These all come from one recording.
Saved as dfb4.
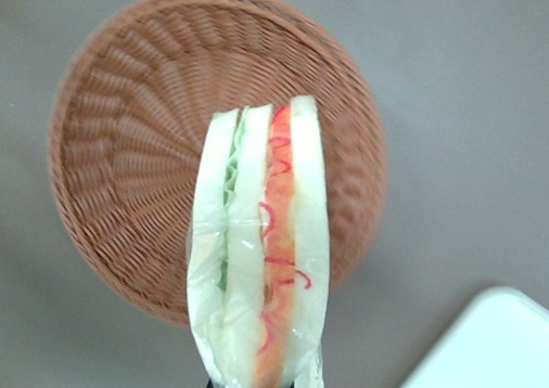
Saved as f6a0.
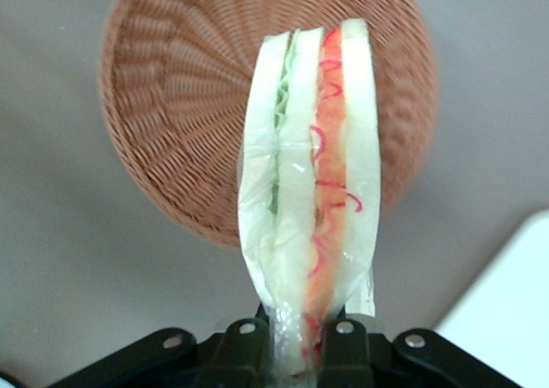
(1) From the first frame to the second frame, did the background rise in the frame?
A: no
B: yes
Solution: B: yes
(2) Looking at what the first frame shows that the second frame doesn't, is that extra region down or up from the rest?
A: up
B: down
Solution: A: up
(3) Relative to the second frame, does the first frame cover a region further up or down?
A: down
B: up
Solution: B: up
